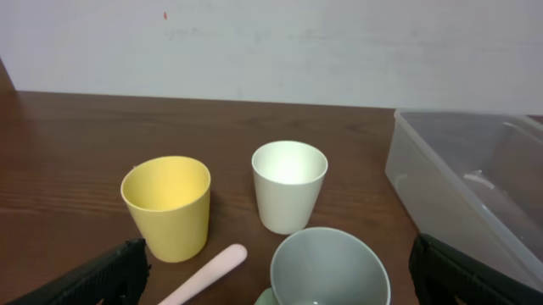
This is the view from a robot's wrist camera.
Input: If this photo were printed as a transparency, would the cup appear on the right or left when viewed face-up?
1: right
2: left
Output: 2: left
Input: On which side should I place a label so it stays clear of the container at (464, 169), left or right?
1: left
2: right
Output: 1: left
